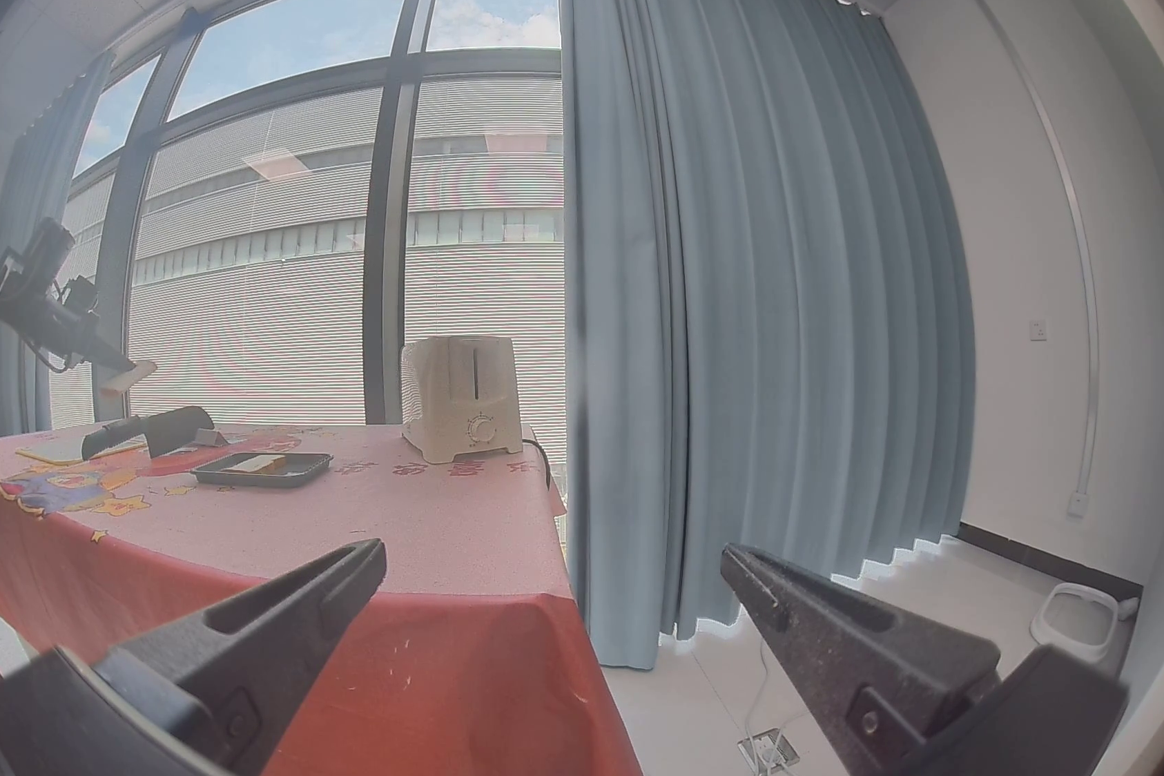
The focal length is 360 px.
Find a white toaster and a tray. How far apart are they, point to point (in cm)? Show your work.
White toaster: pixel (457, 380), depth ≈ 45.0 cm
Tray: pixel (291, 476), depth ≈ 32.0 cm
Gap across the image ≈ 18.2 cm
Depth gap = 45.0 - 32.0 = 13.0 cm
Straight-line distance = √(gap across the image² + depth gap²) = √(18.2² + 13.0²) = 22.4 cm
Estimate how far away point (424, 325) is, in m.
1.066
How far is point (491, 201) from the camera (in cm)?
106.2
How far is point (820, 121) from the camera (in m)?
0.931
